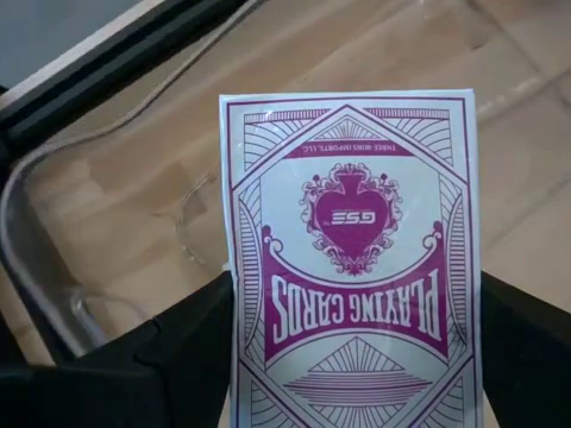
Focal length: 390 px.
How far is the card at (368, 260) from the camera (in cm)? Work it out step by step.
Physical size ≈ 5.8 cm
Edge pixels: (229, 264), (479, 257)
Apparent size = √((479 − 229)² + (264 − 257)²) = 250 px
Depth = focal length × physical size ÷ apparent size = 390 × 5.8 ÷ 250 = 9.0 cm
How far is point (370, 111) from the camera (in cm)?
9.2
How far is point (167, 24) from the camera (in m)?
0.237
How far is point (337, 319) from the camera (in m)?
0.087
